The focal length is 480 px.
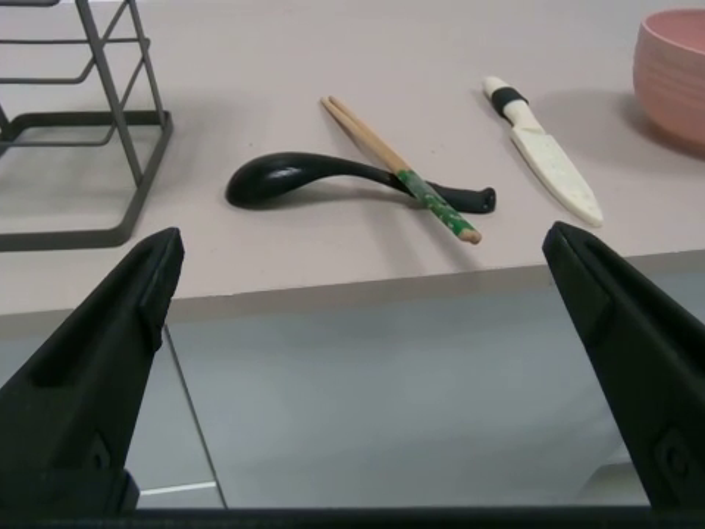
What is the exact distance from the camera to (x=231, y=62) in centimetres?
48.5

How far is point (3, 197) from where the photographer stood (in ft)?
0.951

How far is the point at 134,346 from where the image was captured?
0.096 m

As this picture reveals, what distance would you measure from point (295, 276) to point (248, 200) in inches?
2.71

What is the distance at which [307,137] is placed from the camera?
36.3cm

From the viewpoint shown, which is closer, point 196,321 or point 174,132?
point 196,321

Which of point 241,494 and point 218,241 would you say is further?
point 241,494

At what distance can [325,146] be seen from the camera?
0.353 metres

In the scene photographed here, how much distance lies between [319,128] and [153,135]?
125mm

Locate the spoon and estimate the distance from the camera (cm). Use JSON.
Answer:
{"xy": [304, 174], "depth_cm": 28.5}

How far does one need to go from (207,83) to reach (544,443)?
18.24 inches

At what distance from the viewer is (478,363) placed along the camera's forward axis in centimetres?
33.9

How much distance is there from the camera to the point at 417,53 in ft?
1.704

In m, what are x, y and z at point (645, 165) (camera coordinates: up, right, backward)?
(0.071, 0.209, -0.349)

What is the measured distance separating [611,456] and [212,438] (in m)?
0.420

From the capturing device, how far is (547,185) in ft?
1.040

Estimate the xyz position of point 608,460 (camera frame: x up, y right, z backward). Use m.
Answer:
(-0.211, 0.275, -0.519)

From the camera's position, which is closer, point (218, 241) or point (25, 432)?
point (25, 432)
